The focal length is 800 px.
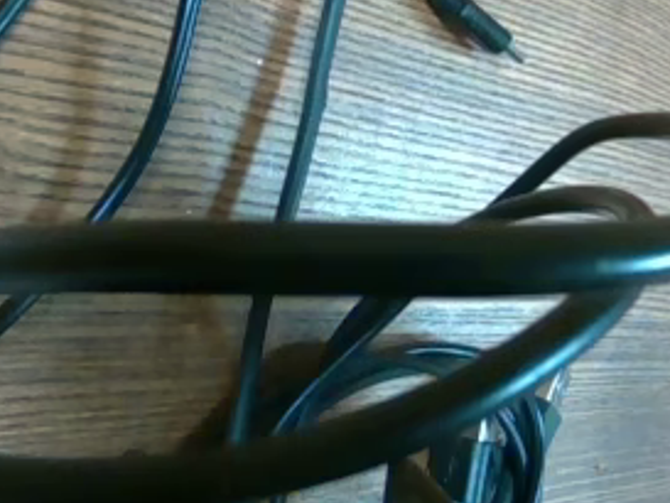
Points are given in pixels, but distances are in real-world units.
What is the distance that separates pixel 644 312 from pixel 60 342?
0.653 ft

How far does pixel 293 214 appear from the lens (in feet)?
0.546

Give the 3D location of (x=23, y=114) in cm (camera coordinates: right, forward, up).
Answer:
(-5.2, 12.9, 2.3)

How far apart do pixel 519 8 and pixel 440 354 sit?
0.090 metres

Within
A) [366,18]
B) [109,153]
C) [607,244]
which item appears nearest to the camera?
[607,244]

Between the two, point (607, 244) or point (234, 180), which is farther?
point (234, 180)

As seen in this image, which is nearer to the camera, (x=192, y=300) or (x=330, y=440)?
(x=330, y=440)

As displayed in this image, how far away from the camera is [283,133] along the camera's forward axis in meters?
0.164

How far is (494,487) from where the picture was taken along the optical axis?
213 mm

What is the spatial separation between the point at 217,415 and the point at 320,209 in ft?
0.160

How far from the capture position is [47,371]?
14.0cm

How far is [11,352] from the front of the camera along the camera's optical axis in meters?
0.135

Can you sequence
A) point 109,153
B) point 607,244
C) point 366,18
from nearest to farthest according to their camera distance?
point 607,244 < point 109,153 < point 366,18

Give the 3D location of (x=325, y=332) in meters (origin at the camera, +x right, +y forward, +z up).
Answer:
(-0.003, 0.181, -0.018)

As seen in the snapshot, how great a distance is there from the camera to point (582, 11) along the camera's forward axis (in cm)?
22.1

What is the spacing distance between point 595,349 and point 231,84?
0.156 metres

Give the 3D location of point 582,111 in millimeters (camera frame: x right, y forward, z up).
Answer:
(70, 229, 40)

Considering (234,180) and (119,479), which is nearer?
(119,479)

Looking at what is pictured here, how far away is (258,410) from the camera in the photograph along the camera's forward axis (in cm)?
17.1

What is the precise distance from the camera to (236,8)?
0.496 ft

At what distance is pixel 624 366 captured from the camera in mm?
268

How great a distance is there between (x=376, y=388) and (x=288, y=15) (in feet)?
0.292

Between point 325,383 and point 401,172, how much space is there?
5.2 centimetres
